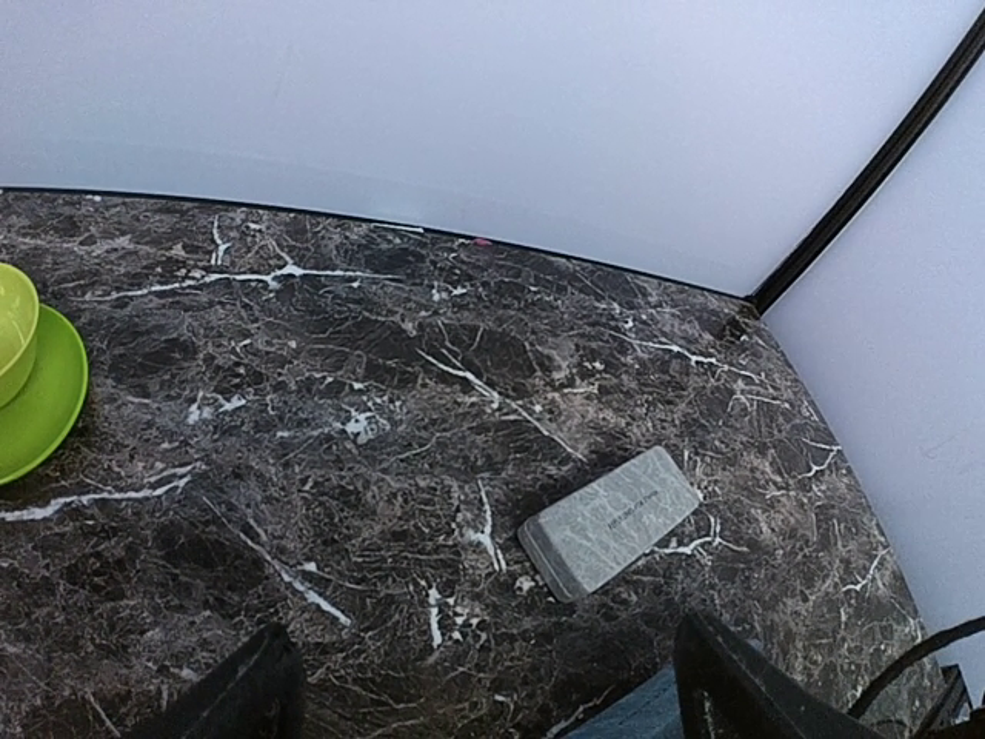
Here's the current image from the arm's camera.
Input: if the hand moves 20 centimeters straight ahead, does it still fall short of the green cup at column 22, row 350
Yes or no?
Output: No
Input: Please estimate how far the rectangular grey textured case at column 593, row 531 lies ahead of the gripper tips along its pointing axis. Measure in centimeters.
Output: About 21.2 centimeters.
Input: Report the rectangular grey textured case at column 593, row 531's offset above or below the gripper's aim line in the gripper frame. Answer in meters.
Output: The gripper should go 0.156 meters down.
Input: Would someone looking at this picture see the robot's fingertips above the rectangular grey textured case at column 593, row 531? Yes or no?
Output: No.
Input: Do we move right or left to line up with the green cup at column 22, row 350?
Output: Hmm, left.
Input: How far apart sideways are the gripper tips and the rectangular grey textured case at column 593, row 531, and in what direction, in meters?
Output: 0.075 meters to the right.
